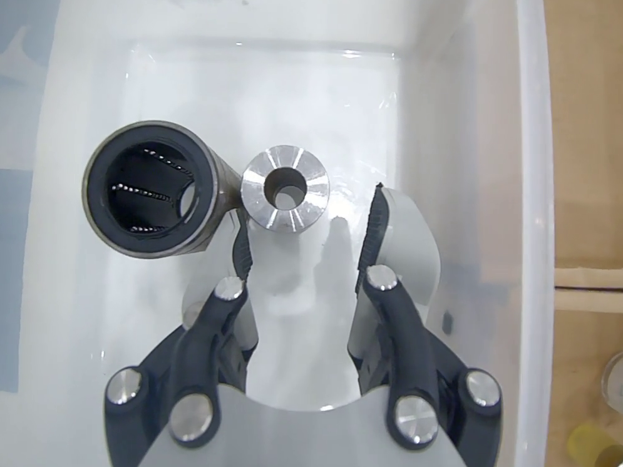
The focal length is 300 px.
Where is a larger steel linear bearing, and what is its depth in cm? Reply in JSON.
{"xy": [153, 189], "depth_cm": 14.3}
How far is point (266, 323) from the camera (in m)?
0.175
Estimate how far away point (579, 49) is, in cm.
18.6
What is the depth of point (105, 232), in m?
0.107
